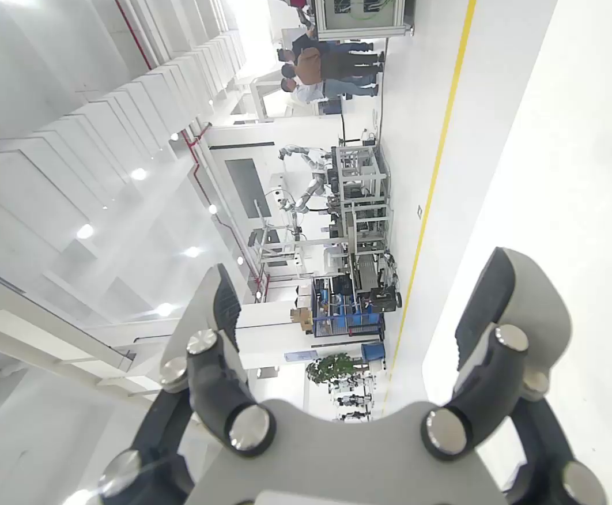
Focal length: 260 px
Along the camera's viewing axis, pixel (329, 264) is 16.0ft out.
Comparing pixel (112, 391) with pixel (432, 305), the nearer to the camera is pixel (432, 305).
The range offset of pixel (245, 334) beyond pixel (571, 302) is 19.3ft.
